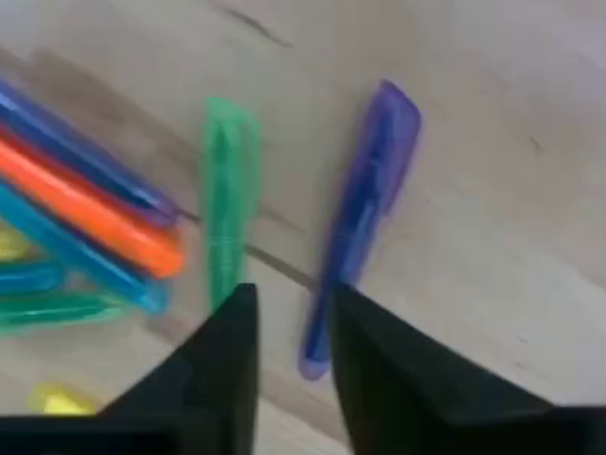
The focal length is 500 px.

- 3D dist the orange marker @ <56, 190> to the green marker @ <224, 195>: 49 millimetres
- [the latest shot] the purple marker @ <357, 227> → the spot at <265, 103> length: 41 millimetres
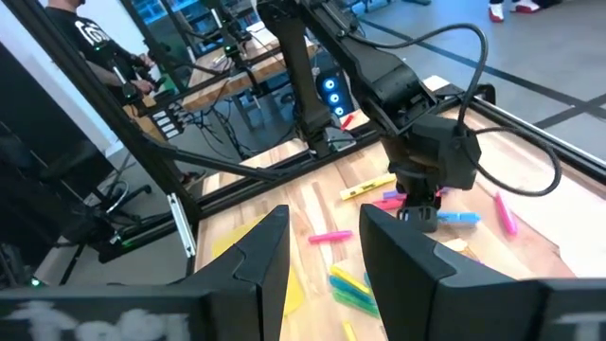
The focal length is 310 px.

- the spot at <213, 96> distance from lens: 1653 millimetres
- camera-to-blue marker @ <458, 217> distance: 510 millimetres
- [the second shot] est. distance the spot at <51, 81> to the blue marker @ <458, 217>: 3893 millimetres
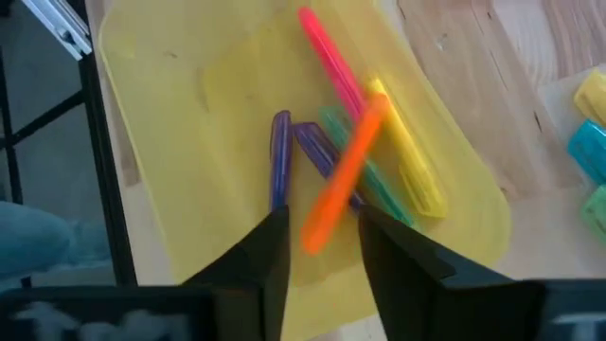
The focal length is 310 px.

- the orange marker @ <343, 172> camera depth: 153 millimetres
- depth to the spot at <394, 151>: 163 millimetres
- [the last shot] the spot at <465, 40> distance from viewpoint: 159 millimetres
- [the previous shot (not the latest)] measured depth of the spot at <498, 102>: 2054 millimetres
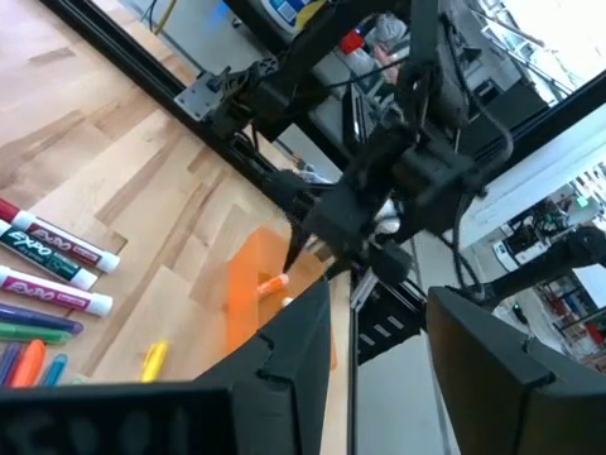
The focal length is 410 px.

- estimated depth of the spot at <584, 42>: 3553 millimetres
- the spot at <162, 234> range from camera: 510 millimetres
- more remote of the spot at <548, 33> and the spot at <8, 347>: the spot at <548, 33>
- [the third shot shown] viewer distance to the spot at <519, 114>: 148 millimetres
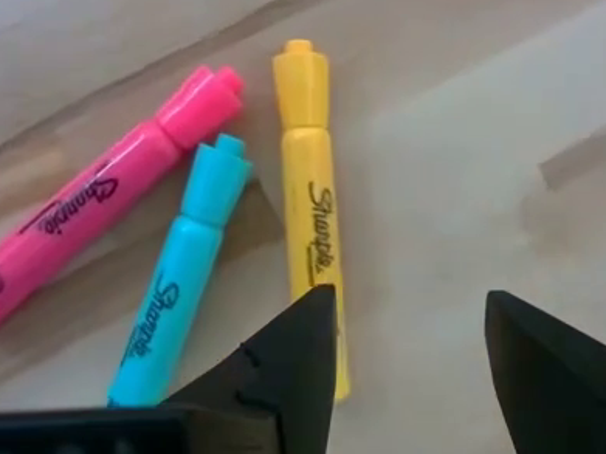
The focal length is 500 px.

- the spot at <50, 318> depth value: 175 millimetres
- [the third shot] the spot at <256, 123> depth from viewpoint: 199 millimetres
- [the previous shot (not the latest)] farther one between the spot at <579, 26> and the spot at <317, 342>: the spot at <579, 26>
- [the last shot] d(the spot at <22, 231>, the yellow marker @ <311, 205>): 85 millimetres
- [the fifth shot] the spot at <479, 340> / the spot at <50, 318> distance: 148 millimetres
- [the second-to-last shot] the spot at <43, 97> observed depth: 504 millimetres
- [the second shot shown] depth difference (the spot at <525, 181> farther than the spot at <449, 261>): 463 millimetres
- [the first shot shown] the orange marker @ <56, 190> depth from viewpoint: 139 millimetres
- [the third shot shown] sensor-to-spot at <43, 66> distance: 1575 millimetres
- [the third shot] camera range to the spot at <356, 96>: 166 millimetres
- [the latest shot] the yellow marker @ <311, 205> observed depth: 161 millimetres
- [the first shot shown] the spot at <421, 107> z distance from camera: 128 millimetres
